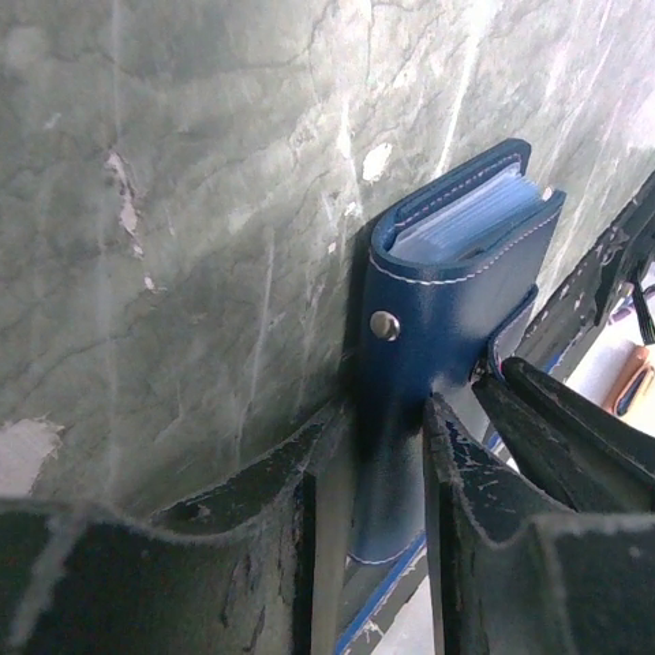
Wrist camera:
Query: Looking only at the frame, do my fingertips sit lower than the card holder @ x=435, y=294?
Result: yes
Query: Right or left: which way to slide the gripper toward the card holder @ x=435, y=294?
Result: right
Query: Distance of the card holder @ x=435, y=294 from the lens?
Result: 122 millimetres
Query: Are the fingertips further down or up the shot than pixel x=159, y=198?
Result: down
